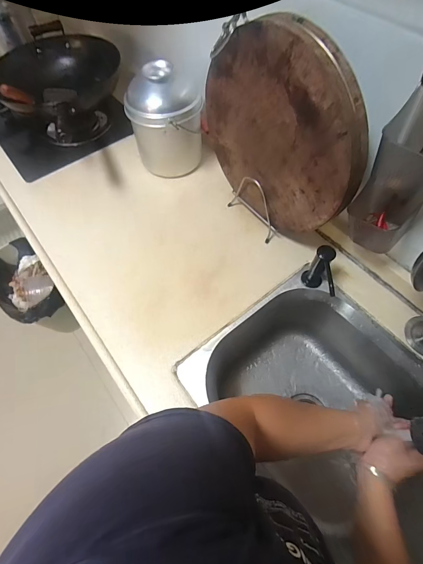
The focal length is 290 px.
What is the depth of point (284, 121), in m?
0.54
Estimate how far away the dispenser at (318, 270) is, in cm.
61.3
